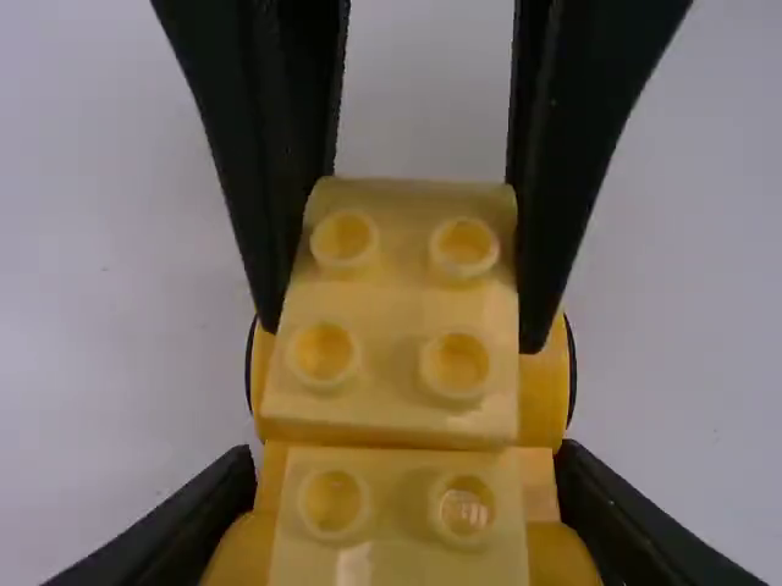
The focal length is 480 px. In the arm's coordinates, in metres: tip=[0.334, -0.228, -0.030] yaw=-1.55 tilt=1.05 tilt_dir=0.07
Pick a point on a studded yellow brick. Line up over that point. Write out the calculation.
Studded yellow brick: pixel (391, 313)
Going straight down, the gripper lands at: (403, 470)
Gap right in the picture ≈ 0.001 m
Gap up in the picture ≈ 0.011 m
Picture right, in the arm's axes = (cos(yaw), sin(yaw)) = (cos(-1.55), sin(-1.55)) = (0.021, -1.000)
Picture up, in the arm's axes = (-sin(yaw), cos(yaw)) = (1.000, 0.021)
Move = gap right · picture right + gap up · picture up = 0.001 · (0.021, -1.000) + 0.011 · (1.000, 0.021) = (0.011, -0.001) m
Target = tip + move = (0.334, -0.228) + (0.011, -0.001) = (0.345, -0.229) m
Length of the move = √(0.011² + (-0.001)²) = 0.011 m
Lined up to begin with (within 0.02 m)? 0.011 < 0.02, so yes
